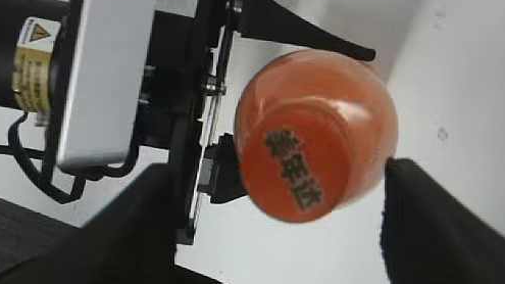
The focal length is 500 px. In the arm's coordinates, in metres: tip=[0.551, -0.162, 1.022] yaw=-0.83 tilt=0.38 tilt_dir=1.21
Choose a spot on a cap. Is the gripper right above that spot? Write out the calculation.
Cap: at (293, 171)
Spot straight below the gripper: (284, 192)
Error right in the image ≈ 0.003 m
Error up in the image ≈ 0.006 m
Image right, in the arm's axes = (cos(yaw), sin(yaw)) = (cos(-0.83), sin(-0.83)) = (0.675, -0.738)
Image up, in the arm's axes = (-sin(yaw), cos(yaw)) = (0.738, 0.675)
Move = error right * image right + error up * image up = 0.003 * (0.675, -0.738) + 0.006 * (0.738, 0.675) = (0.006, 0.002) m
New position = tip + move = (0.551, -0.162) + (0.006, 0.002) = (0.557, -0.160) m
Length of the move = sqrt(0.006^2 + 0.002^2) = 0.006 m
Lined up (within 0.02 m)? 0.006 < 0.02, so yes
